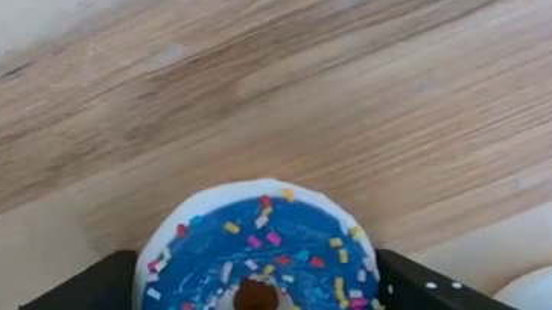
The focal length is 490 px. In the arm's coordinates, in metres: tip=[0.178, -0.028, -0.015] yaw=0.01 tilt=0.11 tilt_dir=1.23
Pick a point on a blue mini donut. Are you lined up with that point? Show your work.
Blue mini donut: pixel (257, 300)
Going straight down, the gripper lands at: (257, 276)
Error right in the image ≈ -0.001 m
Error up in the image ≈ -0.001 m
Image right, in the arm's axes = (cos(yaw), sin(yaw)) = (cos(0.01), sin(0.01)) = (1.000, 0.010)
Image up, in the arm's axes = (-sin(yaw), cos(yaw)) = (-0.010, 1.000)
Move = error right · image right + error up · image up = -0.001 · (1.000, 0.010) + (-0.001) · (-0.010, 1.000) = (-0.001, -0.001) m
Target = tip + move = (0.178, -0.028) + (-0.001, -0.001) = (0.177, -0.029) m
Distance to move = √((-0.001)² + (-0.001)²) = 0.001 m
Lined up (within 0.02 m)? 0.001 < 0.02, so yes
